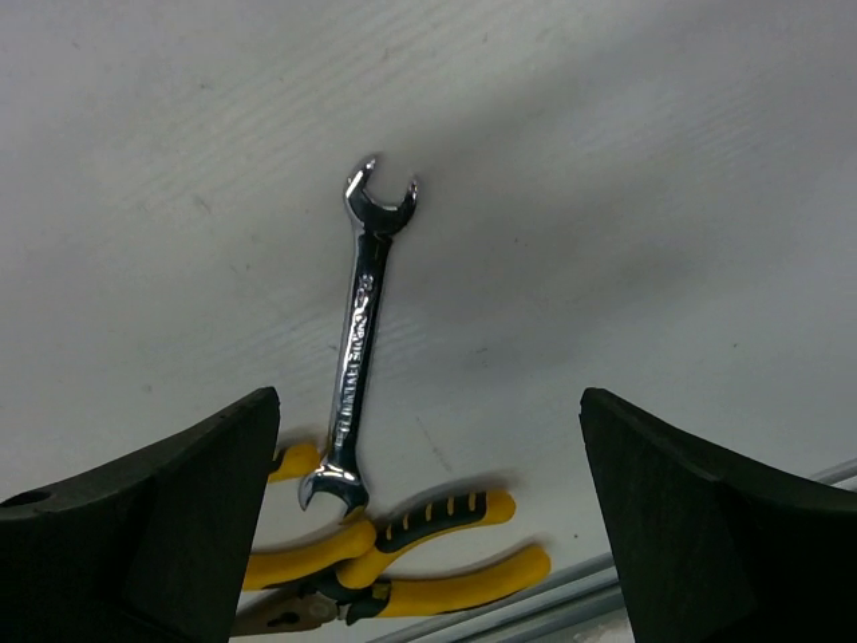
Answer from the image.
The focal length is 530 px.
fingertips → the pliers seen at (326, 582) ... 4.9 inches
gap fingertips the wrench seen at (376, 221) ... 2.6 inches
